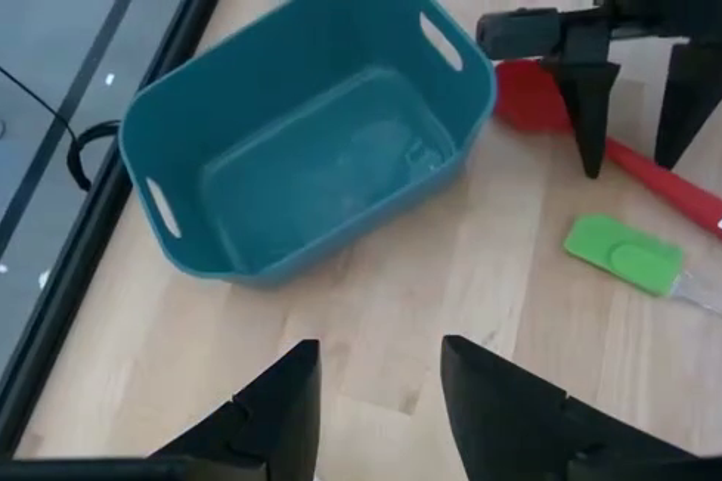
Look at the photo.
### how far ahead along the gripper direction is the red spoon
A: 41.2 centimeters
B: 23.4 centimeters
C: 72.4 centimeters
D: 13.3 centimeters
B

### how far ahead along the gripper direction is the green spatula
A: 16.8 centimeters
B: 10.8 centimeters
A

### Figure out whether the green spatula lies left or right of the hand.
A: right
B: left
A

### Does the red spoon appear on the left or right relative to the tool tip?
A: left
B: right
B

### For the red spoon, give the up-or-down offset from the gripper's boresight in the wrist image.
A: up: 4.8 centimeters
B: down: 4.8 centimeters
A

